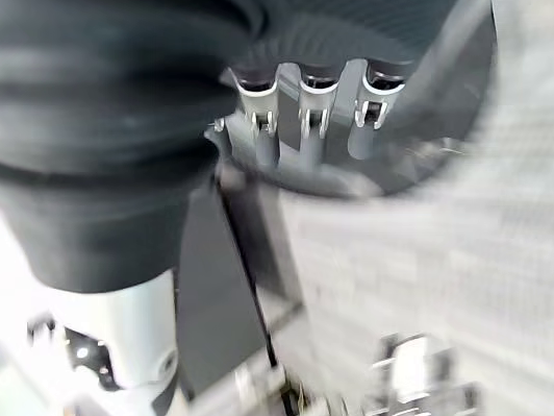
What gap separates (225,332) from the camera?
1.09 meters

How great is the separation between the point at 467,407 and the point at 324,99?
272mm

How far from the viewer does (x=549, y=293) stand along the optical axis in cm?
56.2

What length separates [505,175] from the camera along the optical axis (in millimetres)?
562

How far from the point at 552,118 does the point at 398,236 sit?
36.3cm

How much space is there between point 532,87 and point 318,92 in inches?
20.55

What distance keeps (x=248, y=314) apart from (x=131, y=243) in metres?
1.14

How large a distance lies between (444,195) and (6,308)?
1.32m

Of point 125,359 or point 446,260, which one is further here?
point 446,260

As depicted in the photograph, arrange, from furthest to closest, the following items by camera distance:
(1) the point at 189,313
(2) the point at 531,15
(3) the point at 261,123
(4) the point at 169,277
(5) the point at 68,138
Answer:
(1) the point at 189,313
(2) the point at 531,15
(3) the point at 261,123
(4) the point at 169,277
(5) the point at 68,138

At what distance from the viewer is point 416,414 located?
24.6cm

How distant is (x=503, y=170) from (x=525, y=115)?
0.296 ft

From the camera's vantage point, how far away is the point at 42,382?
3.747 ft

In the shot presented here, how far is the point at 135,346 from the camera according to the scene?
8.0cm

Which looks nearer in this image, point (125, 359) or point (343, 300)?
point (125, 359)

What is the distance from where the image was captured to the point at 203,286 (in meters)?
1.03

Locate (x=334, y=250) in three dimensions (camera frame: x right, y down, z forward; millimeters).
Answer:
(171, 127, 965)

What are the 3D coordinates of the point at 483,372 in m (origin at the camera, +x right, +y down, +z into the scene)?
(0.464, 0.369, 0.708)

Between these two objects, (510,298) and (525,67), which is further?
(510,298)

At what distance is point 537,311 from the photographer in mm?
585

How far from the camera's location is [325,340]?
116.1cm

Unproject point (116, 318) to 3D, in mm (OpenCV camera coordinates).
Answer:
(-36, 25, 73)

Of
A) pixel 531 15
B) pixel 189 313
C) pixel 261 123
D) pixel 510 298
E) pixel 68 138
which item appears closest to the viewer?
pixel 68 138
